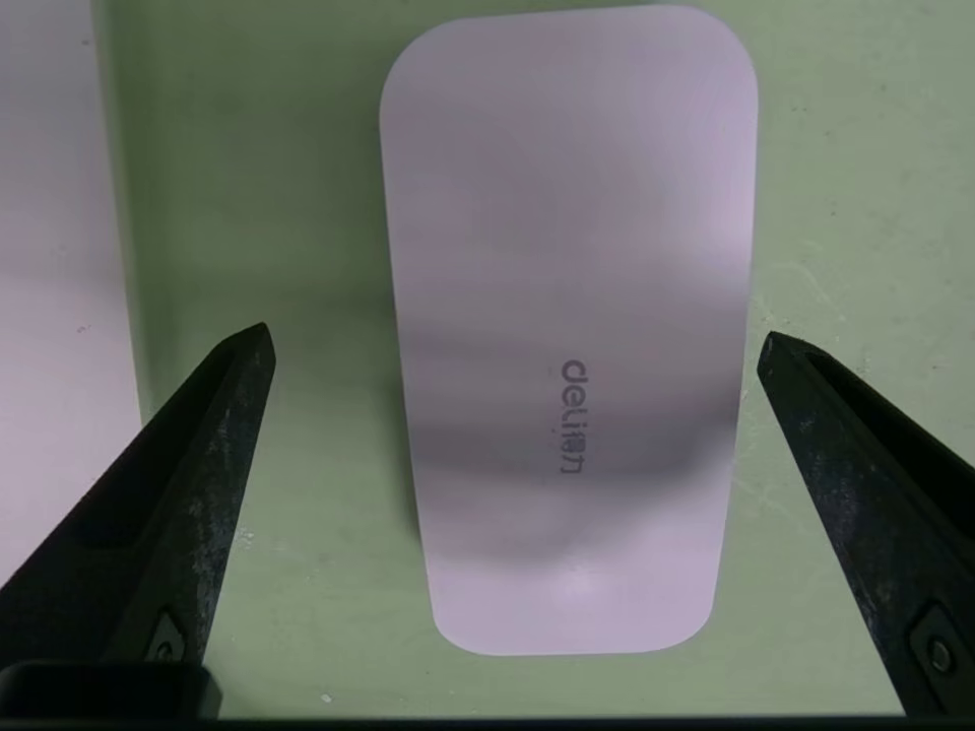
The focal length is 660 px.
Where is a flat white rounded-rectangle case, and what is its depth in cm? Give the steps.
Location: (573, 325)
Endpoints: (398, 341), (745, 324)
Apparent size = √((745 - 398)² + (341 - 324)²) = 347 px
Actual size ≈ 6.0 cm
Depth = focal length · actual size / apparent size = 660 · 6.0 / 347 = 11.4 cm
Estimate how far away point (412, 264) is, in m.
0.112
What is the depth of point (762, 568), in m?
0.167
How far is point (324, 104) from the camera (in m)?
0.130
